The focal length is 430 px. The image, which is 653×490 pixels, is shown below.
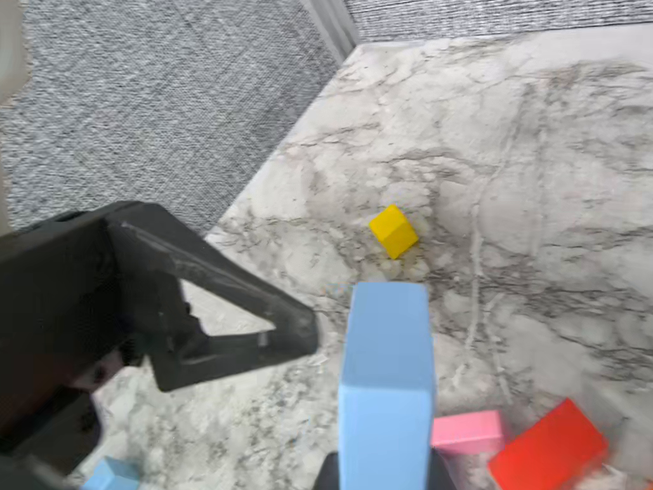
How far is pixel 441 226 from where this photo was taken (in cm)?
39.5

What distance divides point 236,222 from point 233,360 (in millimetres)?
452

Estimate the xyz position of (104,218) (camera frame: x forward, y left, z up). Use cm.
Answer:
(14.8, 7.0, 0.8)

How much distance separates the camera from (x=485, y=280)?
0.34m

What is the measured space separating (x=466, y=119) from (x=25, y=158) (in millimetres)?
505

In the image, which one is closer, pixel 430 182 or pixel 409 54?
pixel 430 182

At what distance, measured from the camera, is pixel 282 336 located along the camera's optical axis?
0.477 ft

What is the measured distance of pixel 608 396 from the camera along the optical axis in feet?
0.80

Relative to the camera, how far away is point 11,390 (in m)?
0.13

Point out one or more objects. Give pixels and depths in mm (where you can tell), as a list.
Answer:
- light blue oblong brick (387, 369)
- small yellow cube (393, 229): 387 mm

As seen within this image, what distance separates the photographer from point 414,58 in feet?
1.93

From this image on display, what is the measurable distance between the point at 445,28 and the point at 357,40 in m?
0.19

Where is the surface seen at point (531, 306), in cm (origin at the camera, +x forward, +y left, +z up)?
(30.2, -15.4, -4.2)

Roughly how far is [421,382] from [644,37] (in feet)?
1.60

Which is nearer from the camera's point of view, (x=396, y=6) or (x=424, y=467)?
(x=424, y=467)

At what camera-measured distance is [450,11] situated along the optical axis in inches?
22.00

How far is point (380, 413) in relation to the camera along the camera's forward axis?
0.07 metres
